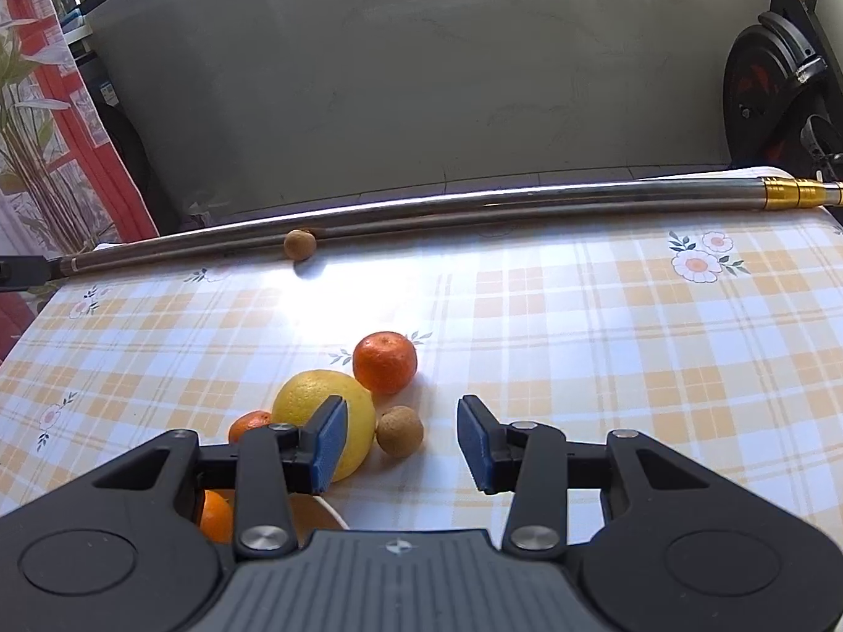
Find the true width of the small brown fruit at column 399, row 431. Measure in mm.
The small brown fruit at column 399, row 431: about 26 mm.
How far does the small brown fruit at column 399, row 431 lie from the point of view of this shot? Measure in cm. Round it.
23 cm from the camera.
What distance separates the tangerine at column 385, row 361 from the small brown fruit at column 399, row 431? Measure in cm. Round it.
Best guess: 4 cm.
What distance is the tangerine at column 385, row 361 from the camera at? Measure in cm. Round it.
Looks like 26 cm.
